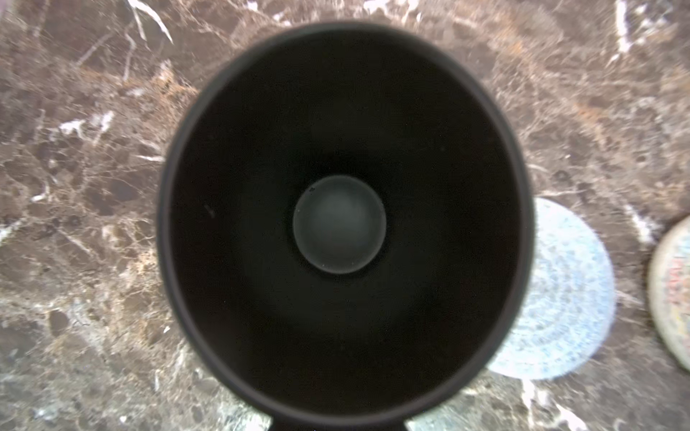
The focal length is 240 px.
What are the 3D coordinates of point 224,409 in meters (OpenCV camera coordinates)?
(-0.075, 0.121, 0.161)

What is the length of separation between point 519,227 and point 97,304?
250mm

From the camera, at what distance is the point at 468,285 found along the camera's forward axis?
0.071 metres

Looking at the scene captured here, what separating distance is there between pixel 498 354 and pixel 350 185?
135mm

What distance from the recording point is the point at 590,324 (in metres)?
0.150

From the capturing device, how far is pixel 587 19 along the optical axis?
0.174 meters

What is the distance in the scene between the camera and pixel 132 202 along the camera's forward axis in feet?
0.586

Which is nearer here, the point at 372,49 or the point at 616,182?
the point at 372,49

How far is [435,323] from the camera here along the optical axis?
7.4cm

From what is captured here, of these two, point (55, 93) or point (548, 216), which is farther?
point (55, 93)

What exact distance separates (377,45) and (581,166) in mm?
189

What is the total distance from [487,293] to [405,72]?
5.9 cm

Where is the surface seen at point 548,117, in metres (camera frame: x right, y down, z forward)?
(0.149, -0.064, 0.169)

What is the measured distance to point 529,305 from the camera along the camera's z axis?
0.501 feet

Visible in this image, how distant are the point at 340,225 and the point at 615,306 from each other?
0.584 feet

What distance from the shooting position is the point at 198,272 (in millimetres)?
65

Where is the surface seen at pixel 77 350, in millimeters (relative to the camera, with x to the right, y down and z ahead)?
(-183, 89, 170)

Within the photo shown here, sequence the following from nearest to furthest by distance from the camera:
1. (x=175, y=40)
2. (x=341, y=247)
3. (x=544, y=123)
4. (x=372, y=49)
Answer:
1. (x=372, y=49)
2. (x=341, y=247)
3. (x=544, y=123)
4. (x=175, y=40)

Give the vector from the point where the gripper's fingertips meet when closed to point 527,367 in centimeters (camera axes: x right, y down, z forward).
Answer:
(12.0, 3.8, 5.6)

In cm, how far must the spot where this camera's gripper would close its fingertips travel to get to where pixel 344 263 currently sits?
5.8

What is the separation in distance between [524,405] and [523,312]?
55mm

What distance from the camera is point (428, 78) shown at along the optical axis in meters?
0.063

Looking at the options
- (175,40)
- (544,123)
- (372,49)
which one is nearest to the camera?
(372,49)

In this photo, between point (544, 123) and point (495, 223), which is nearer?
point (495, 223)

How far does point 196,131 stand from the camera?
59 mm

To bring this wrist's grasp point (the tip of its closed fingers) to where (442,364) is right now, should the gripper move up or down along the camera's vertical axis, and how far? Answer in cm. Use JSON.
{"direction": "up", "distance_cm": 1.7}

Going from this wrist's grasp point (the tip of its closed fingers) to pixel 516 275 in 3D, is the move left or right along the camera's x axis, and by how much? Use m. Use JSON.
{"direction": "right", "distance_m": 0.042}
